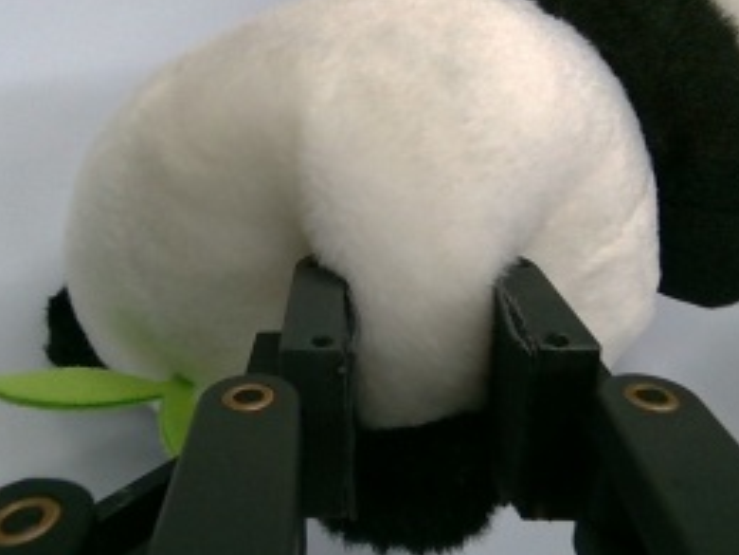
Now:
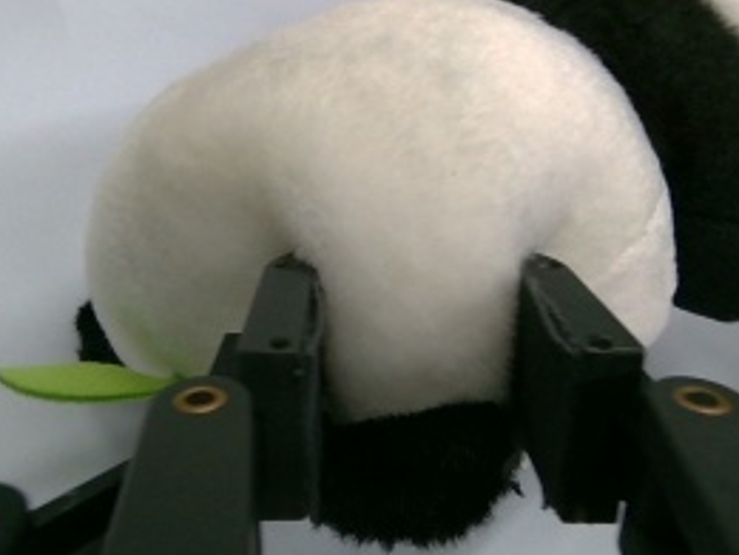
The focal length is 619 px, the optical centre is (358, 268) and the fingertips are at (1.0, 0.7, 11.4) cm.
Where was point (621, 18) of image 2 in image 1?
[618, 7]
